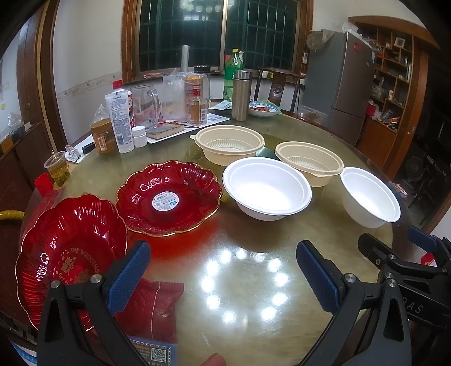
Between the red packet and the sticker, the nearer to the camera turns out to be the red packet.
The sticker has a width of 4.4cm.
